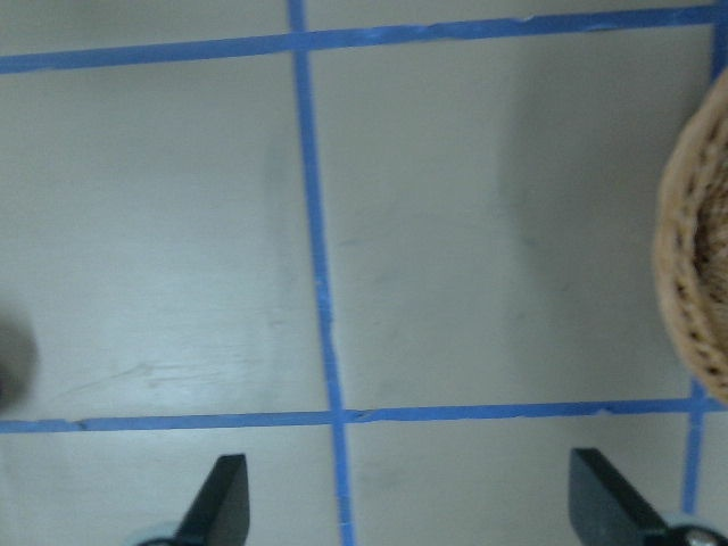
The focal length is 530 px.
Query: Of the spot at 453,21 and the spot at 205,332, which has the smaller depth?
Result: the spot at 453,21
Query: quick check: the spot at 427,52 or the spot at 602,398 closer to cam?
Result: the spot at 427,52
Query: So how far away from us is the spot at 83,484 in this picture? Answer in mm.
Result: about 377 millimeters
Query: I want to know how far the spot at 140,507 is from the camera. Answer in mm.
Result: about 379 millimeters
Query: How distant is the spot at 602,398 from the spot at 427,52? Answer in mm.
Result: about 244 millimeters
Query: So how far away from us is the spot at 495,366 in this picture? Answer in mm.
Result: about 341 millimeters
